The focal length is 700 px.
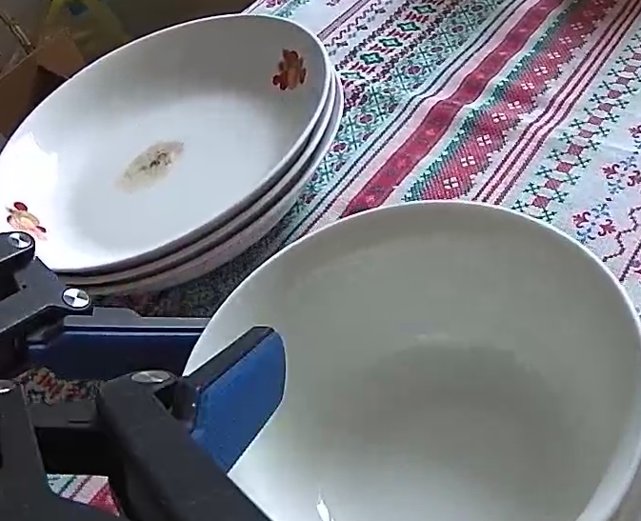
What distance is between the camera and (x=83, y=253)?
323 millimetres

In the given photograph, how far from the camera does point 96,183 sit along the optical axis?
13.93 inches

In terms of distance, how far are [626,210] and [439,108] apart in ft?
0.361

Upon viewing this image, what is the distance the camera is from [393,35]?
397 mm

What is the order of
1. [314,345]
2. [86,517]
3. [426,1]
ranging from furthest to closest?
[426,1], [314,345], [86,517]

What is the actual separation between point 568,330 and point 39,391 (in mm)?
239

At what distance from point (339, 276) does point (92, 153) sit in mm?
239

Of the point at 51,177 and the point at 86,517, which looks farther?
the point at 51,177

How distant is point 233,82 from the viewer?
0.370m

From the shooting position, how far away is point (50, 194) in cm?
34.7

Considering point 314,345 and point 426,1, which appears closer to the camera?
point 314,345

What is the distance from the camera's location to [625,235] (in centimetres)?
25.6

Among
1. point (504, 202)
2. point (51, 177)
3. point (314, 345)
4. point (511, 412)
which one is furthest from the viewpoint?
point (51, 177)

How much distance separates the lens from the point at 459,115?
327mm

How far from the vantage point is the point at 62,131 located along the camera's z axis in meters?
0.368

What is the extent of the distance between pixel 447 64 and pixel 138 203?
0.174m

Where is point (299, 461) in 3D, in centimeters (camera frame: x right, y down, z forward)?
(-0.6, 4.5, 15.6)

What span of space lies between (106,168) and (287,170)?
13.2 centimetres

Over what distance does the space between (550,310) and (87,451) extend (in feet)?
0.329

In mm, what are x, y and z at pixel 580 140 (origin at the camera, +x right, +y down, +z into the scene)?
(114, -52, 295)

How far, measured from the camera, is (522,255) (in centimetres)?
15.4

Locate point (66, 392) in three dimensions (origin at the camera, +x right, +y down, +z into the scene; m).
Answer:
(-0.112, 0.058, 0.292)

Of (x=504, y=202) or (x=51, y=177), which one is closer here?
(x=504, y=202)
